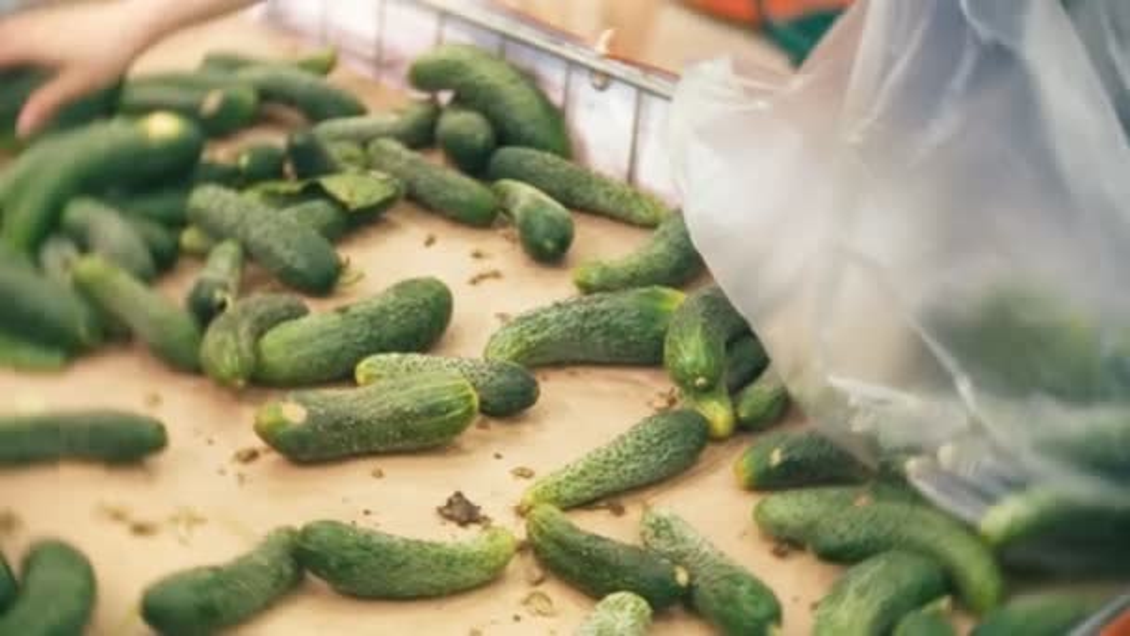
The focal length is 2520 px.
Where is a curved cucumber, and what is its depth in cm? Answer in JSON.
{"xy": [368, 417], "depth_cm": 119.5}
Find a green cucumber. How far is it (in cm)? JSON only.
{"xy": [883, 534], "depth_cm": 114.9}
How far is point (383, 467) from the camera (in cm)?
120.7
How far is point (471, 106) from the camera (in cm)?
148.9
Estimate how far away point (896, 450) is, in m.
1.187
